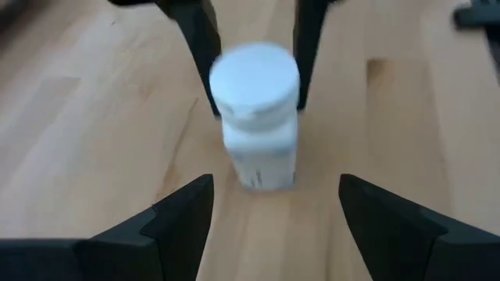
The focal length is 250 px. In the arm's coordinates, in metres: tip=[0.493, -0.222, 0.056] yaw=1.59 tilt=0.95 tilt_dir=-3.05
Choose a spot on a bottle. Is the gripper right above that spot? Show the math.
Bottle: at (256, 117)
Going straight down, the gripper lands at: (278, 224)
Offset right in the image ≈ -0.006 m
Offset up in the image ≈ 0.017 m
Image right, in the arm's axes = (cos(yaw), sin(yaw)) = (cos(1.59), sin(1.59)) = (-0.019, 1.000)
Image up, in the arm's axes = (-sin(yaw), cos(yaw)) = (-1.000, -0.019)
Move = offset right × image right + offset up × image up = -0.006 × (-0.019, 1.000) + 0.017 × (-1.000, -0.019) = (-0.017, -0.006) m
Goal = tip + move = (0.493, -0.222) + (-0.017, -0.006) = (0.476, -0.228) m
Distance to move = √((-0.017)² + (-0.006)²) = 0.018 m
Lined up (within 0.02 m)? 0.018 < 0.02, so yes
